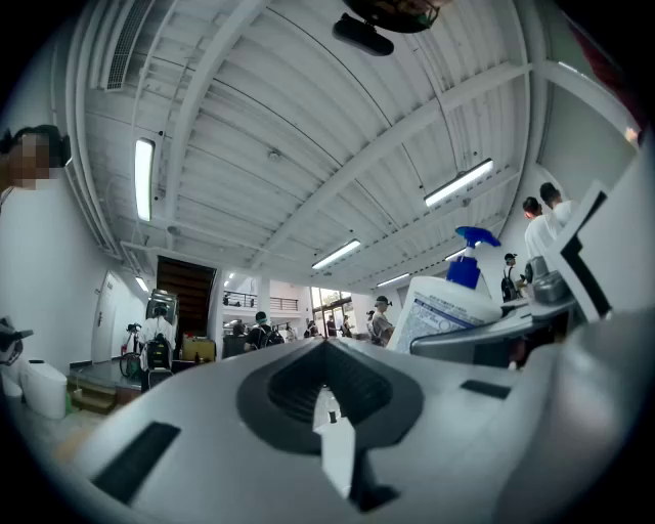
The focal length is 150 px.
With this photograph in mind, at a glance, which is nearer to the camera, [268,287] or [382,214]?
[382,214]

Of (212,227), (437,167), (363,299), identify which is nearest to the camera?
(437,167)

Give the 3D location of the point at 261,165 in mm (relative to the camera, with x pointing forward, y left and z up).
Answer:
(1502, 734, 1081)

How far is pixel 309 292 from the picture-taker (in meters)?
5.36

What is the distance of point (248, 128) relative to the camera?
3.665 ft

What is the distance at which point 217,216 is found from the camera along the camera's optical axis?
6.535 feet

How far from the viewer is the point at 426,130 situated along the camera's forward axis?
4.262 feet

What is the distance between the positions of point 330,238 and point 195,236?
2509mm

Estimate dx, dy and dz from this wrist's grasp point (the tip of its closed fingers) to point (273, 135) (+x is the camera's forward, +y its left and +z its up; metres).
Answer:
(1.134, 0.535, 1.304)

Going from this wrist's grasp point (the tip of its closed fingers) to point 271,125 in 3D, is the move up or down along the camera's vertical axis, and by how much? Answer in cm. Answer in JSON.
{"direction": "up", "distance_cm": 135.6}

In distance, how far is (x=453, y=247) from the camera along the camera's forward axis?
12.189ft

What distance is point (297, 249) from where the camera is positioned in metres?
3.18

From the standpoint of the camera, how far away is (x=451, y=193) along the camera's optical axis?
223.8cm

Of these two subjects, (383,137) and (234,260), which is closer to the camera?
(383,137)

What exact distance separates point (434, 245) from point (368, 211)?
2.84m

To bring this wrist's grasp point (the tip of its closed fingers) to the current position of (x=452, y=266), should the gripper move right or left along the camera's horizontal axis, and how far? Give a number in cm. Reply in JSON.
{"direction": "right", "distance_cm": 10.9}

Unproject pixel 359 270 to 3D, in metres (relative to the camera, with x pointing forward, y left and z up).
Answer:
(4.673, -1.009, -0.295)

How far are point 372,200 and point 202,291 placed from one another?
416.0 cm

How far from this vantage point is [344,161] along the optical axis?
1.64 metres

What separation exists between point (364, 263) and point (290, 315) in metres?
2.96

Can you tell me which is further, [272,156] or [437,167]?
[437,167]

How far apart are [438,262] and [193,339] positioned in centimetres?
659.3

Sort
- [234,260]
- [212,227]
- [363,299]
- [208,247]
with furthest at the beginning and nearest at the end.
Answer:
[363,299] > [234,260] > [208,247] > [212,227]

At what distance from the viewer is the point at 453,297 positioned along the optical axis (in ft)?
0.34

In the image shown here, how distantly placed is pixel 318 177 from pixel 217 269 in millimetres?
3052

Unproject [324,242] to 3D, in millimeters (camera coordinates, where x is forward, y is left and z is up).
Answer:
(3082, 39, 384)

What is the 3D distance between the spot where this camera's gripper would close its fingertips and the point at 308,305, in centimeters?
530.5
